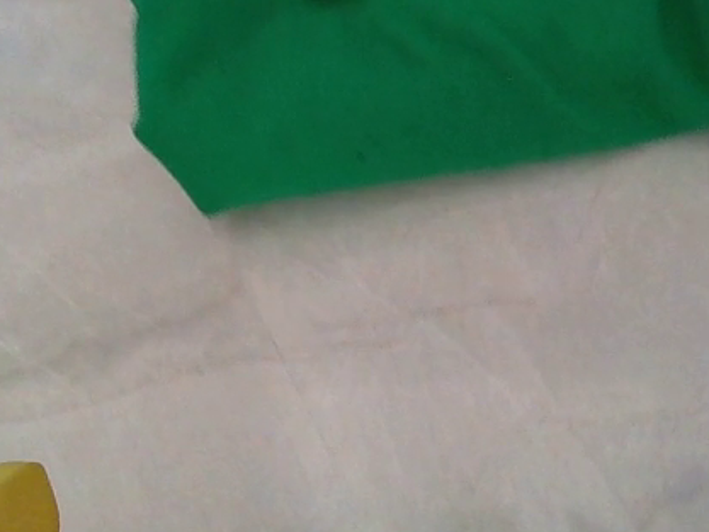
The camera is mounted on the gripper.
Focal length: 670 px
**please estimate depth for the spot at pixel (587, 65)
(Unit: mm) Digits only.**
178

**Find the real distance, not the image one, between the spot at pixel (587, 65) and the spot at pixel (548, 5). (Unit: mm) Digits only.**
19

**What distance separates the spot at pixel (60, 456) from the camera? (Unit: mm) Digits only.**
179

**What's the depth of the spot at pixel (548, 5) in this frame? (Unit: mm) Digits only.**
175

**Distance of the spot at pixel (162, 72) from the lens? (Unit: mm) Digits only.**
179

